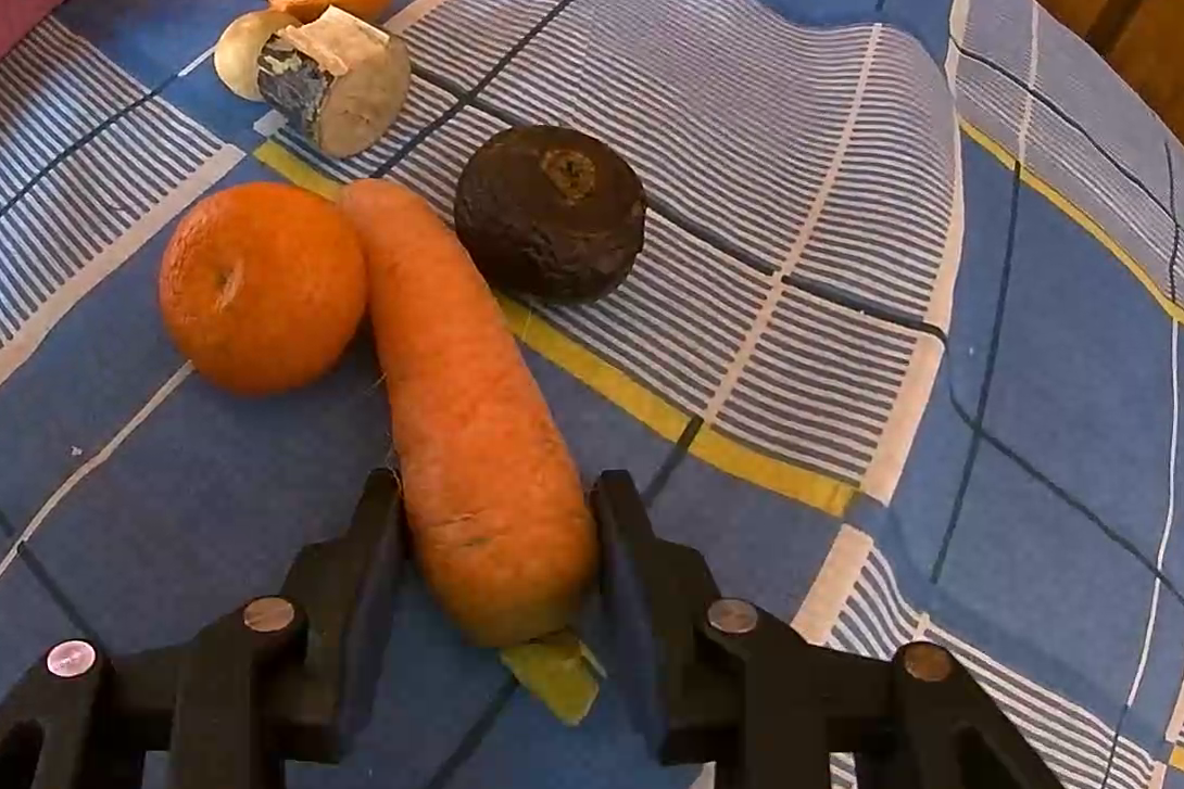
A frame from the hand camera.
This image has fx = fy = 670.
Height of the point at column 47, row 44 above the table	0 mm
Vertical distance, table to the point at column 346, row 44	25 mm
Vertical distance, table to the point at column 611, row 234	16 mm
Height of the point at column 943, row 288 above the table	17 mm
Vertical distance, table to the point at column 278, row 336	23 mm
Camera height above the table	126 mm
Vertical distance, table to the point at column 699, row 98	0 mm
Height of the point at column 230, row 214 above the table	30 mm
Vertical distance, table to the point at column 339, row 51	25 mm
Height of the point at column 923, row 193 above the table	15 mm
